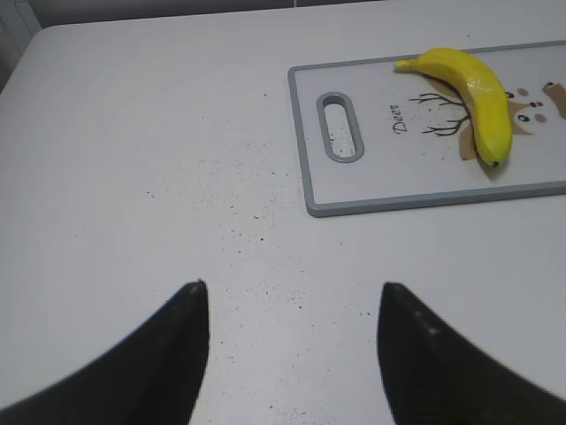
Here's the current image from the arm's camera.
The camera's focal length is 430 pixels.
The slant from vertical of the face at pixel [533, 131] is 89 degrees.
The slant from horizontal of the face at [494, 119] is 6 degrees.
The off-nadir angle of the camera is 36 degrees.
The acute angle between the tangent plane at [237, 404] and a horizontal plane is 0 degrees.
